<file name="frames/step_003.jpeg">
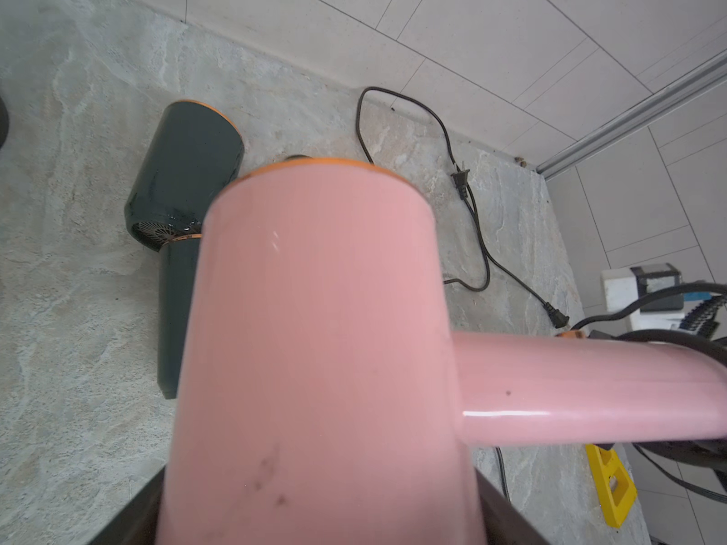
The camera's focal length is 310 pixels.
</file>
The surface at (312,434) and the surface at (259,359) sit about 0.018 metres from each other.
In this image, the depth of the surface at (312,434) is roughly 0.058 metres.
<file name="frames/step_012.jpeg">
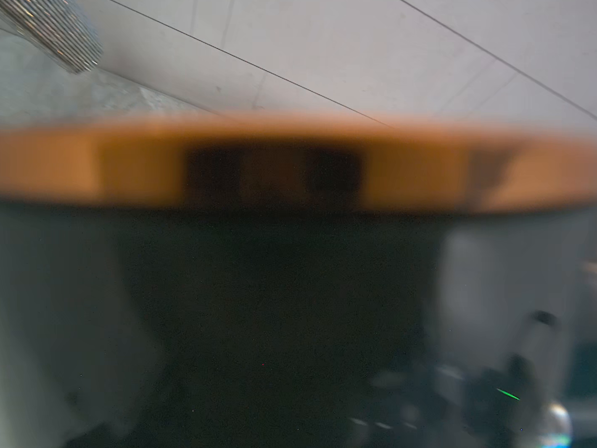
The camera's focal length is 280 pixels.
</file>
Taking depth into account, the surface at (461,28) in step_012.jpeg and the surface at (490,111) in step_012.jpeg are 0.125 metres apart.
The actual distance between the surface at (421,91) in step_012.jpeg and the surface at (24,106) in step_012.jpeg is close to 0.461 metres.
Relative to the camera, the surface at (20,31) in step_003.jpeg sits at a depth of 0.239 metres.
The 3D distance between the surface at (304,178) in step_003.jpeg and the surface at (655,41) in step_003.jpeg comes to 0.717 metres.
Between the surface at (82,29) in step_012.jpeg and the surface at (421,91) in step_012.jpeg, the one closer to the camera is the surface at (82,29) in step_012.jpeg.
